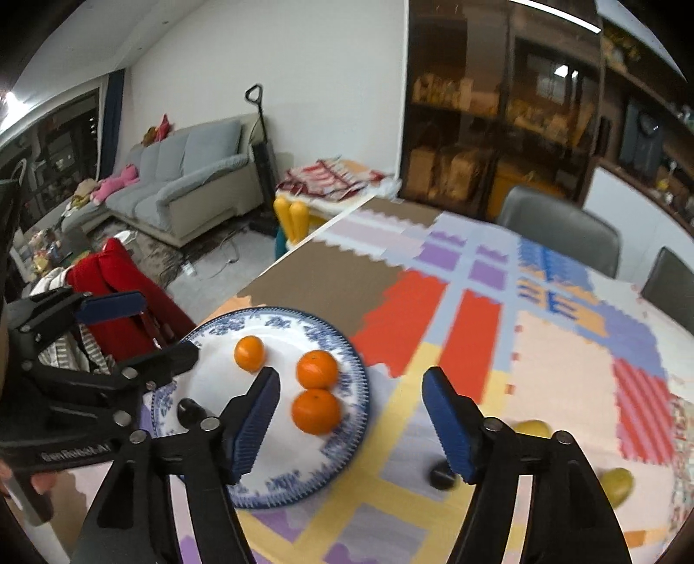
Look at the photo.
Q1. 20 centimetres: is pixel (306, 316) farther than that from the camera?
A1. yes

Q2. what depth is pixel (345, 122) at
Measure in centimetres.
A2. Roughly 135.6 centimetres.

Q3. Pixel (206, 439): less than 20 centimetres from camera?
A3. yes

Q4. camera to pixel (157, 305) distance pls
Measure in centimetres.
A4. About 36.8 centimetres.

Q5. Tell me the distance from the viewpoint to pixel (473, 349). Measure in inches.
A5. 10.9 inches from the camera.

